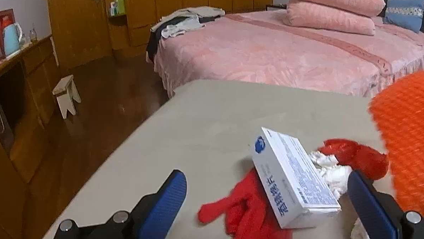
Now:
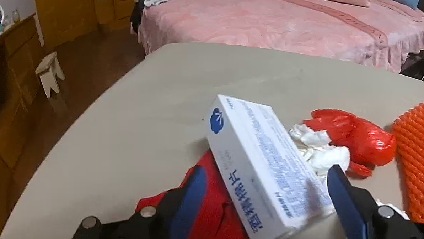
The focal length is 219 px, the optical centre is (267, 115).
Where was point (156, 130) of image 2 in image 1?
[200, 157]
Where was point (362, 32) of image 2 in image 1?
[368, 63]
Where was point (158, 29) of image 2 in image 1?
[177, 61]
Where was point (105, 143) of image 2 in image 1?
[155, 166]
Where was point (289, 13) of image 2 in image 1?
[300, 48]
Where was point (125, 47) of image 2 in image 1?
[140, 75]
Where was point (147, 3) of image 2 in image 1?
[164, 34]
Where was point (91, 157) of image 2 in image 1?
[143, 177]
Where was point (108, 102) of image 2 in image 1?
[150, 131]
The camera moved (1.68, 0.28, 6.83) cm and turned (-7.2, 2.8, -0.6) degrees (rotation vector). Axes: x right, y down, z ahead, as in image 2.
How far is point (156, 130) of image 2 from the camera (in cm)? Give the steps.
Match in image 1: (200, 157)
Lens distortion: too large to triangulate
Depth by eye ≈ 21.9 cm
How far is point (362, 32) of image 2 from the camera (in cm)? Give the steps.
Match in image 1: (368, 63)
Lens distortion: too large to triangulate
Depth by eye ≈ 74.6 cm
